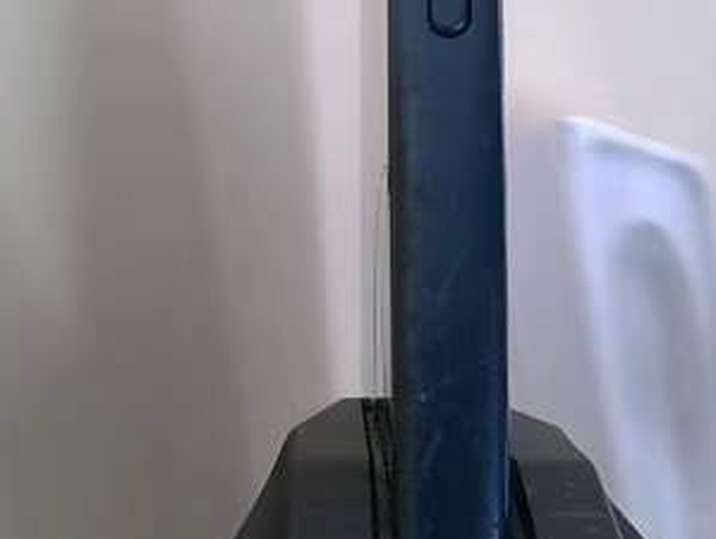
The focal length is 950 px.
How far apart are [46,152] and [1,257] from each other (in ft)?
0.054

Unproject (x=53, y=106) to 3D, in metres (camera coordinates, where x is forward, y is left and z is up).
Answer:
(0.122, 0.039, 0.021)

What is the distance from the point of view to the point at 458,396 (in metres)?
0.068

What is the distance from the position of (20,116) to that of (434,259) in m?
0.070

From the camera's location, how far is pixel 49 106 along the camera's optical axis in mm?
122

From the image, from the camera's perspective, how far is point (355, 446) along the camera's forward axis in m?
0.082

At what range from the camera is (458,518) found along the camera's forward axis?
0.214 feet

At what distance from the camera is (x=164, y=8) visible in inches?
5.55

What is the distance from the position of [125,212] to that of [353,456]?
61 mm

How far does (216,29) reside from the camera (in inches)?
5.82

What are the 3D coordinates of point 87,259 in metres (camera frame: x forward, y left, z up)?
(0.119, 0.034, 0.001)

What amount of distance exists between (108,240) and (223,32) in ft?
0.144

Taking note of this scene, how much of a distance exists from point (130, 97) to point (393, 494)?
8.4 centimetres

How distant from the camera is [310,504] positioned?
72 mm

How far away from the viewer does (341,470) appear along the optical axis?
0.252 feet

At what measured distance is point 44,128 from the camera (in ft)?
0.396

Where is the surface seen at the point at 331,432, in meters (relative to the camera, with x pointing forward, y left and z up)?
(0.084, 0.002, -0.015)
